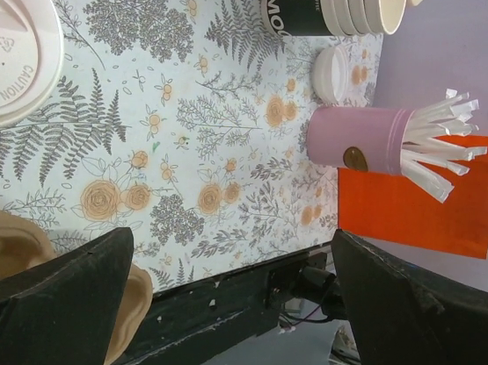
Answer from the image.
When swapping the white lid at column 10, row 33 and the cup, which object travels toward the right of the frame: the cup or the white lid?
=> the white lid
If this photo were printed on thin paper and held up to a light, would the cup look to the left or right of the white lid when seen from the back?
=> left
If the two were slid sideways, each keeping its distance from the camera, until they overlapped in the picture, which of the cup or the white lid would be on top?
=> the white lid
